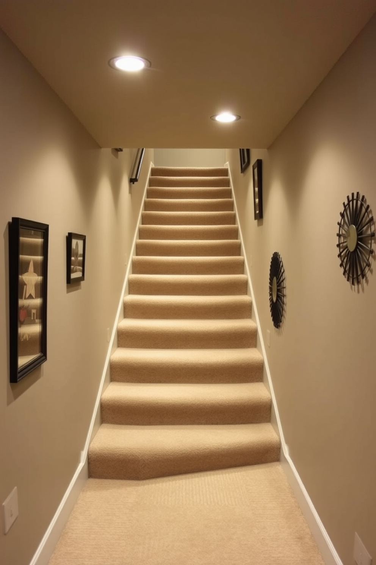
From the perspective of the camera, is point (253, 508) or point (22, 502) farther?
point (253, 508)

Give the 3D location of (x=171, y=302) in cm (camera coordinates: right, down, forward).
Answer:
(-16, 19, 394)

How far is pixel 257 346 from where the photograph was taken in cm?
363

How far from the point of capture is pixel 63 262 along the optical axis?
2.17 metres

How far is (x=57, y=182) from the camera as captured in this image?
2.04 m

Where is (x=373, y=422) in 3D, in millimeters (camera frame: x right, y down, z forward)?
(638, 479, 1433)

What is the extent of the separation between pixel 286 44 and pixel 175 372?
245cm

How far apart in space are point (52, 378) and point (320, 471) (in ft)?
4.51

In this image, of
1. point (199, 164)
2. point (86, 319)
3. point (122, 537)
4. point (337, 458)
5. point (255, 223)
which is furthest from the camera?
point (199, 164)

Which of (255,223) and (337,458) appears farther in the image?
(255,223)

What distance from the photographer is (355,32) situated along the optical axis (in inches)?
57.7

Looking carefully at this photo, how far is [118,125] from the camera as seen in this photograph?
8.20 feet

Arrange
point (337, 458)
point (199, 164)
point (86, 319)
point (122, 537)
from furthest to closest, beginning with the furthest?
point (199, 164) → point (86, 319) → point (122, 537) → point (337, 458)

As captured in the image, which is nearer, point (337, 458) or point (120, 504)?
point (337, 458)

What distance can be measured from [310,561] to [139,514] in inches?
36.1

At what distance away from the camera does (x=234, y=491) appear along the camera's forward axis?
2520 millimetres

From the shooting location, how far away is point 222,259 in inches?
174

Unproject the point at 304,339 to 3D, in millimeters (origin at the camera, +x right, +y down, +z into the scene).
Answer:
(635, 309, 2271)

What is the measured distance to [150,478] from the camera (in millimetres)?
2699

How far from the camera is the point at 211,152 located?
698cm

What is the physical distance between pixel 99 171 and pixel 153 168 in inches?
120

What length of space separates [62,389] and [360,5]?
6.71ft

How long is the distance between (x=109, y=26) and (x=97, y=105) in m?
0.78
